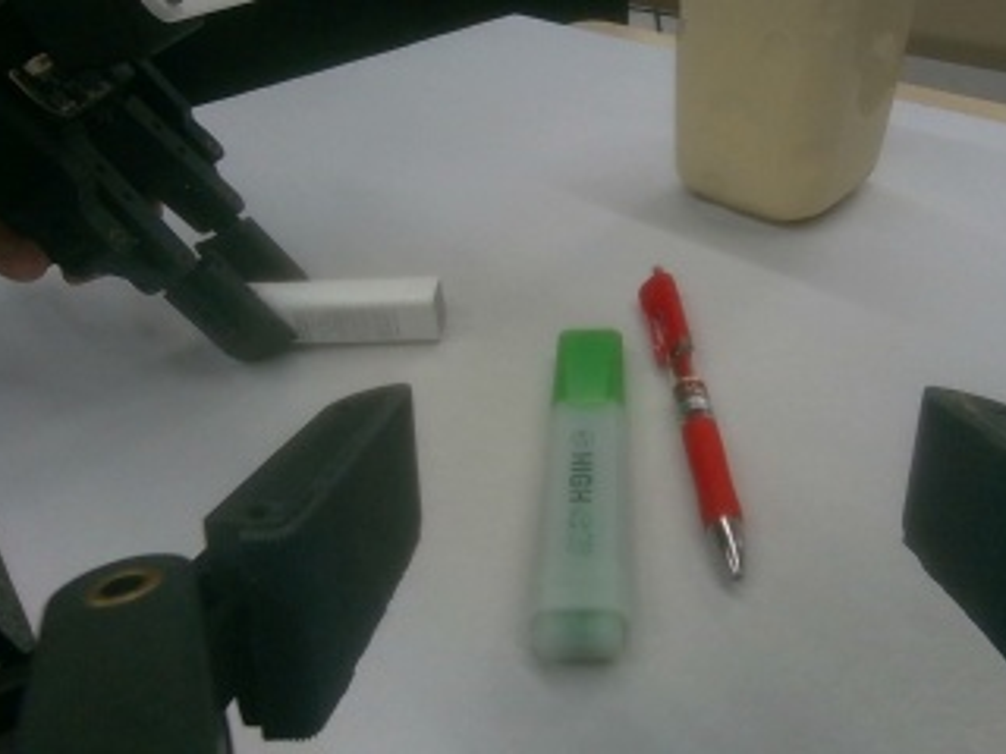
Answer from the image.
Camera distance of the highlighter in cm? 19.4
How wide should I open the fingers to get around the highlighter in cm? 2.5
